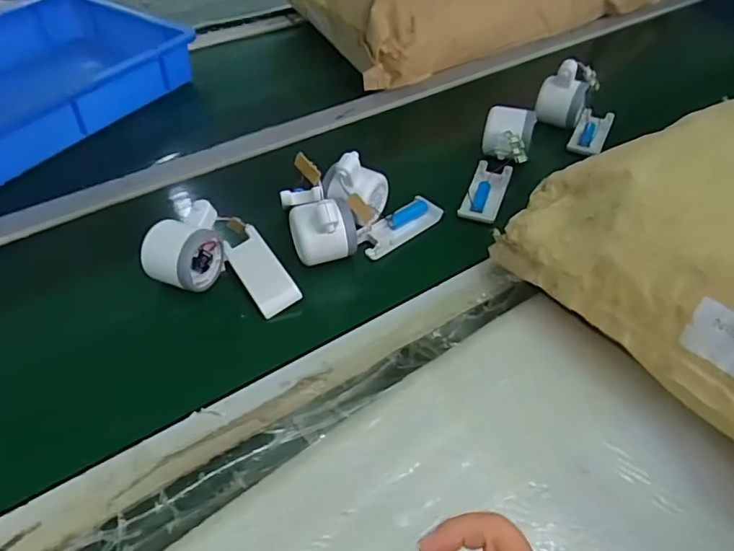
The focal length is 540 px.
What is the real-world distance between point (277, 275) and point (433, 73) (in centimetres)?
43.9

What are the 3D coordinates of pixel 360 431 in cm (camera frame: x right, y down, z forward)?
(-0.4, 11.4, 39.2)

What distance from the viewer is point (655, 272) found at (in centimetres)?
36.9

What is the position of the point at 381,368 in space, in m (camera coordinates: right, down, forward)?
(0.012, 0.076, 0.438)

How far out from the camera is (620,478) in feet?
1.225

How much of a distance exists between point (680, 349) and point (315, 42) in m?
0.783

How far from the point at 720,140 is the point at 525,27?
0.492m

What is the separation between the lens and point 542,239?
17.28 inches

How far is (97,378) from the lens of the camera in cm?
78.2

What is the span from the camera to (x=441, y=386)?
0.416m

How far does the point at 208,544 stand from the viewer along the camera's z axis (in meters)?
0.340

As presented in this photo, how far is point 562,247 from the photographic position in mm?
424

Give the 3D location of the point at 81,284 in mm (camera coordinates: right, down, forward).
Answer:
(-404, 13, 759)

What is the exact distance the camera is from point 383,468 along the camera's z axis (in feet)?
1.229

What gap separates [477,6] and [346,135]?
0.255 meters

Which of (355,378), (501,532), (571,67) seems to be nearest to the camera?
(501,532)

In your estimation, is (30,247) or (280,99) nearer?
(30,247)

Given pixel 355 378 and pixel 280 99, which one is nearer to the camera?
pixel 355 378

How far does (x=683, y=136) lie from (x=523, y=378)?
0.734ft

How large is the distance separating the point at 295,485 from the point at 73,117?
557mm

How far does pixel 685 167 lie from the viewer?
39.1cm

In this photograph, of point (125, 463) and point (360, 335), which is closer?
point (125, 463)

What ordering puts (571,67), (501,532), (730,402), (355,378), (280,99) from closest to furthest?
1. (501,532)
2. (730,402)
3. (355,378)
4. (571,67)
5. (280,99)
